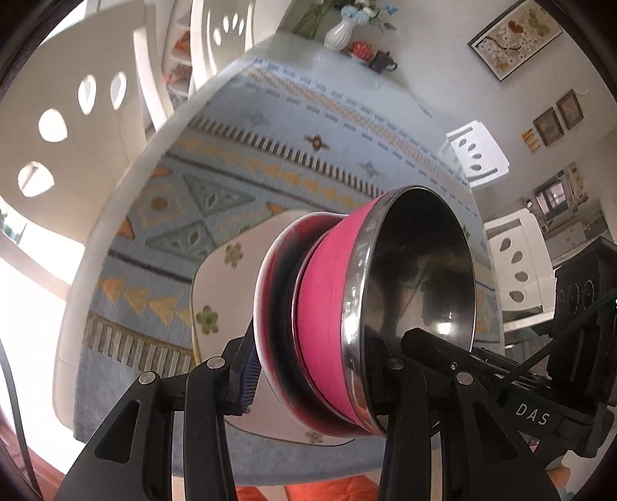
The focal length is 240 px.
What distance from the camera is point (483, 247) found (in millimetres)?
498

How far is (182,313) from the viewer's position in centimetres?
17.6

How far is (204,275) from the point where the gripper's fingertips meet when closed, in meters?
0.074

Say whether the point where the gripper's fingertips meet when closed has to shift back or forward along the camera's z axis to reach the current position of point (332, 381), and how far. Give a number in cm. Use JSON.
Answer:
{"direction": "back", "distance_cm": 5.8}

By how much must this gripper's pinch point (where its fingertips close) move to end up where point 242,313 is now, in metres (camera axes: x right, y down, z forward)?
(-0.048, 0.008, 0.042)

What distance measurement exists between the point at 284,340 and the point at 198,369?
35 mm

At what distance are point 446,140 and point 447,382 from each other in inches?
38.85

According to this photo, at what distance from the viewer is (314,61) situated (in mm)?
520

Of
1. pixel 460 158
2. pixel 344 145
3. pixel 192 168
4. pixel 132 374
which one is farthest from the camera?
pixel 460 158

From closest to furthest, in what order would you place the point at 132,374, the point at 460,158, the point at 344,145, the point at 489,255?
the point at 132,374 < the point at 344,145 < the point at 489,255 < the point at 460,158

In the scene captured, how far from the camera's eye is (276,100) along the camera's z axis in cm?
34.7

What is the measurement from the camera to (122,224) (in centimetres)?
17.4

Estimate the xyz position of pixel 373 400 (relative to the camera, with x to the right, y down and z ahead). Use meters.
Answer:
(0.022, 0.047, 0.066)

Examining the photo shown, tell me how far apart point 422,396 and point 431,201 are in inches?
3.86

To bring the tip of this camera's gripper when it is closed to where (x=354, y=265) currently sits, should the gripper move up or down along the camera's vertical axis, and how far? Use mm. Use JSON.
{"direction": "up", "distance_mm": 32}

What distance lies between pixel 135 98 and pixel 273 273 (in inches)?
14.99

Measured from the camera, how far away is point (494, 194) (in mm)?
1267

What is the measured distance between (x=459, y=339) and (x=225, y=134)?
333 mm

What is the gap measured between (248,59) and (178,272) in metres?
0.494

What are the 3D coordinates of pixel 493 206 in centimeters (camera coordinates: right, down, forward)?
(143.9, -39.0, 137.5)

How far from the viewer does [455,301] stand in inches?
5.44

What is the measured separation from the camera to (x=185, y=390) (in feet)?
0.218

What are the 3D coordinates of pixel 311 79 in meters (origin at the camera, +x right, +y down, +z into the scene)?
(0.012, -0.419, 0.443)

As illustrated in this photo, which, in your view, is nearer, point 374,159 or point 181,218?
point 181,218

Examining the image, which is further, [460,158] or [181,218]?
[460,158]

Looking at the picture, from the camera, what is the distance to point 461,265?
134mm

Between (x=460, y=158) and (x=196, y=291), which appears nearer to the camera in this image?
(x=196, y=291)
